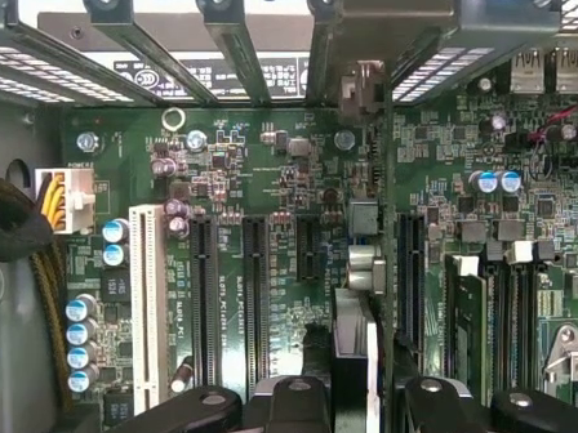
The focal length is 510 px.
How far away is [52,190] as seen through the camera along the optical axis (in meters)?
0.178

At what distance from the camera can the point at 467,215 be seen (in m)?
0.202

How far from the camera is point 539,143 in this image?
19.8 centimetres

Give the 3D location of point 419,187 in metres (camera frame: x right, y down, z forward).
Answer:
(0.053, -0.012, 0.202)

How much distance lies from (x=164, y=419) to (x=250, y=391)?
0.395 feet

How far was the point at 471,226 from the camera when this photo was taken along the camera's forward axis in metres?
0.200

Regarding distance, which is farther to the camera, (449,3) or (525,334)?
(525,334)

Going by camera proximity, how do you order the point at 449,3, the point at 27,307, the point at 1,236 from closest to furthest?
the point at 449,3
the point at 1,236
the point at 27,307

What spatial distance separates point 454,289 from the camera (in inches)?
7.77

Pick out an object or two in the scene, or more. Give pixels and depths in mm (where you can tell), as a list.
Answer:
- gpu (355, 260)
- green motherboard (243, 169): 203 mm

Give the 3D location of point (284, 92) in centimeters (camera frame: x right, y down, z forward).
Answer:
(-0.2, -4.7, 19.1)

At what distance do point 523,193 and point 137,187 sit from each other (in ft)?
0.510

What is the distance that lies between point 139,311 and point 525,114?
0.555 feet

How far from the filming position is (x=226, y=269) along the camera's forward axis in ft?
0.675

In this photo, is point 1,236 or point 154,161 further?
point 154,161

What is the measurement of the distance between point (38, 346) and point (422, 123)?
0.560 feet

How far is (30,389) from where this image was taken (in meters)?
0.194

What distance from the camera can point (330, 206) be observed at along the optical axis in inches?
8.00
